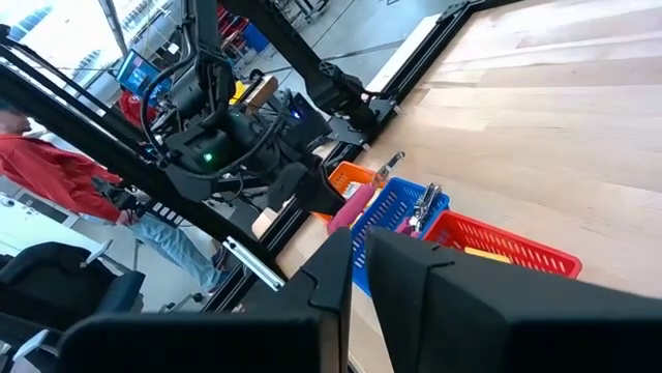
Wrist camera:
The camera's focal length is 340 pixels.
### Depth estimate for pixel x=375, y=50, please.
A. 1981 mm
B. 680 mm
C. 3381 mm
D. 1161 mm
C

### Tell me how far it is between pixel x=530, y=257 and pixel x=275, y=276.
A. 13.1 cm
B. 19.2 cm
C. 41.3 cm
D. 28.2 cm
C

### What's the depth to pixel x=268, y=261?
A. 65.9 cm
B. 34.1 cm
A

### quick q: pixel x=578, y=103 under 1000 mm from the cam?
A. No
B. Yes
B

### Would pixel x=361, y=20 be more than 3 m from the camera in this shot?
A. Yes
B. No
A

